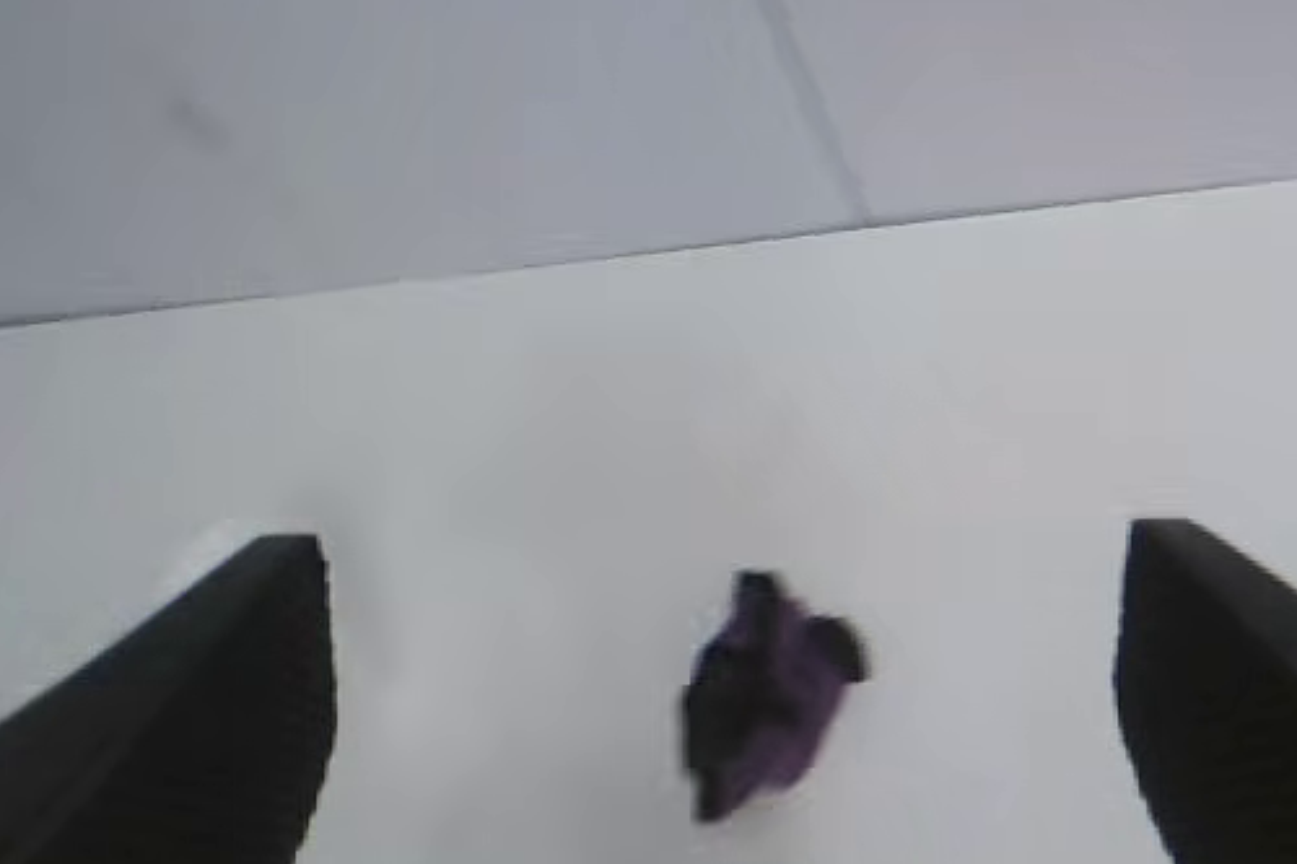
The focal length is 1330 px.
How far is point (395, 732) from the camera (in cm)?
67.4
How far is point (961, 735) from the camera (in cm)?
58.5
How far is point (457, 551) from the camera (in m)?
0.754
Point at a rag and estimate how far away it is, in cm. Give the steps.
Pixel: (763, 696)
Opposite edges: (692, 808), (811, 610)
Apparent size = √((811 − 692)² + (808 − 610)²) = 231 px
True size ≈ 10.6 cm
Distance from the camera = focal length × true size ÷ apparent size = 1330 × 10.6 ÷ 231 = 61.0 cm
